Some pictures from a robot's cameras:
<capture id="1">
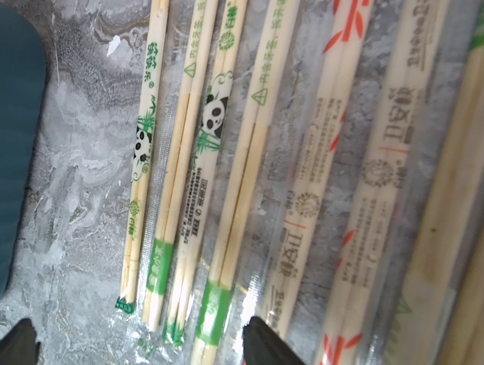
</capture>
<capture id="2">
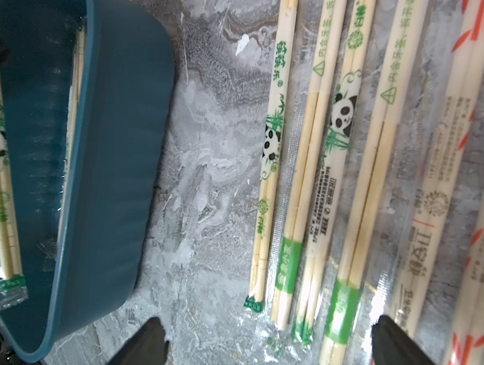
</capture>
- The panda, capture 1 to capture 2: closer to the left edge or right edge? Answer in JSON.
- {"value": "right edge"}
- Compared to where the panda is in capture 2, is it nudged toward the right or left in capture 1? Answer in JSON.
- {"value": "left"}
